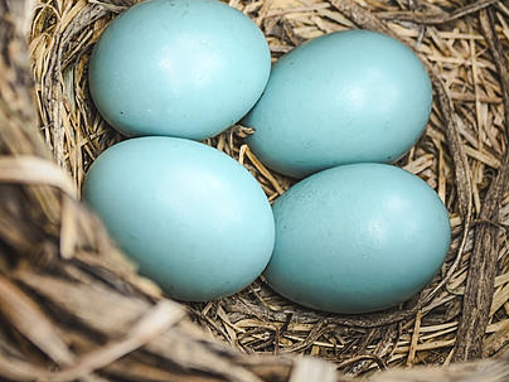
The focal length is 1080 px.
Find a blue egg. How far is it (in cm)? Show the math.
Pixel: (340, 104)
Edge pixels: (248, 139), (426, 73)
Apparent span = sqrt((426 - 248)^2 + (139 - 73)^2) = 190 px
Physical span: about 2.9 cm
Depth = focal length * physical span / apparent span = 1080 * 2.9 / 190 = 16.5 cm
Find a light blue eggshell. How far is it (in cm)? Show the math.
Pixel: (182, 214)
Edge pixels: (98, 156), (262, 267)
Apparent span = sqrt((262 - 98)^2 + (267 - 156)^2) = 198 px
Physical span: about 2.7 cm
Depth = focal length * physical span / apparent span = 1080 * 2.7 / 198 = 14.7 cm
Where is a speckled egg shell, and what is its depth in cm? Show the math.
Pixel: (357, 238)
Edge pixels: (270, 260), (449, 216)
Apparent span = sqrt((449 - 270)^2 + (260 - 216)^2) = 184 px
Physical span: about 2.7 cm
Depth = focal length * physical span / apparent span = 1080 * 2.7 / 184 = 15.8 cm
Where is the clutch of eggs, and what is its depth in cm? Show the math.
Pixel: (290, 134)
Edge pixels: (88, 76), (446, 245)
Apparent span = sqrt((446 - 88)^2 + (245 - 76)^2) = 396 px
Physical span: about 5.7 cm
Depth = focal length * physical span / apparent span = 1080 * 5.7 / 396 = 15.5 cm
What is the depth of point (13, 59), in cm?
12.2
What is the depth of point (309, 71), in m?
0.168
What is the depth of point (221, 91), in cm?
15.9
